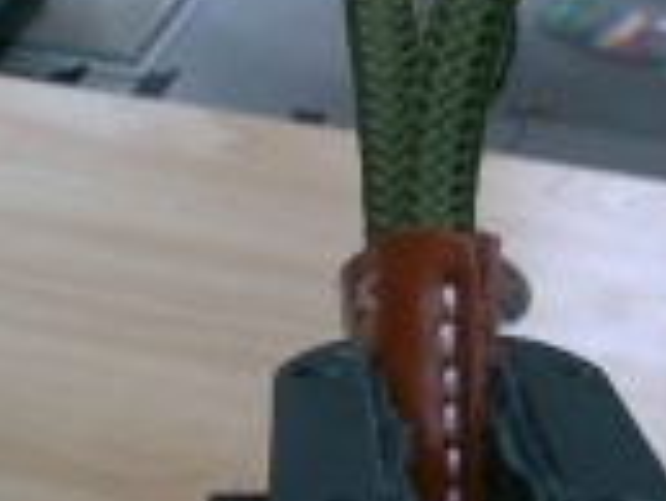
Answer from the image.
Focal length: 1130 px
> How far is it from the brown leather wrap @ (x=436, y=389) over to pixel (x=260, y=209)? If something is missing from the image, reply 'None'.
I get 12.1 inches.
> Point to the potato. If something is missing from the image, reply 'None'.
None
